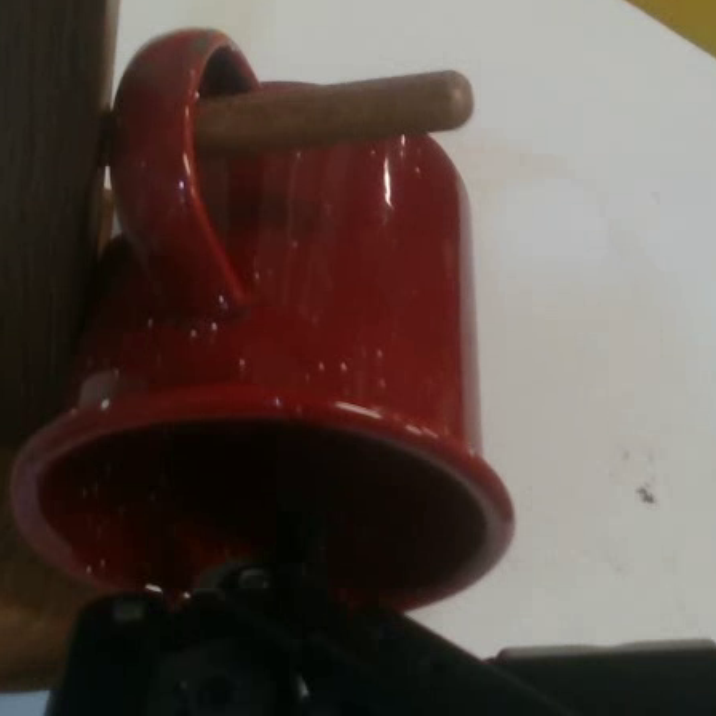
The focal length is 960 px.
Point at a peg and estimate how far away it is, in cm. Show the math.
Pixel: (330, 107)
Edges: (195, 128), (472, 98)
Size in the image = sqrt((472 - 195)^2 + (128 - 98)^2) = 279 px
Actual size ≈ 4.4 cm
Distance from the camera = focal length * actual size / size in the image = 960 * 4.4 / 279 = 15.1 cm
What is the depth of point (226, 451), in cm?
24.0
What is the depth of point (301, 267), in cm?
17.6
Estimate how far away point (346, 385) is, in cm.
16.1
